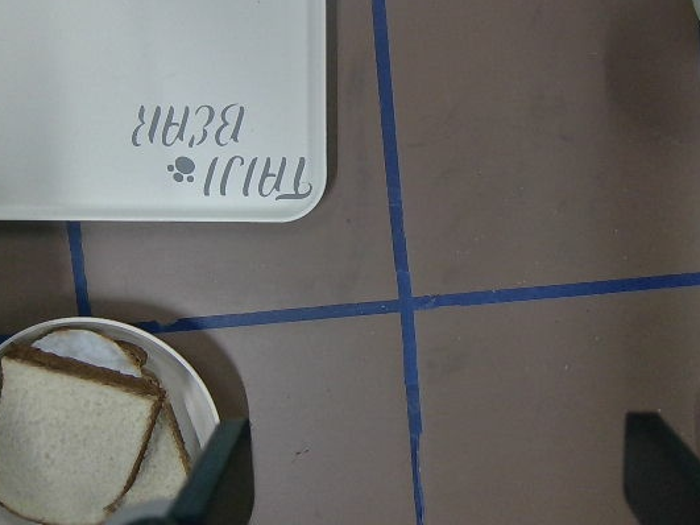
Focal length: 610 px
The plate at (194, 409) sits 475 millimeters from the camera.
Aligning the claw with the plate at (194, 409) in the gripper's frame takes 164 millimeters left and 132 millimeters down.
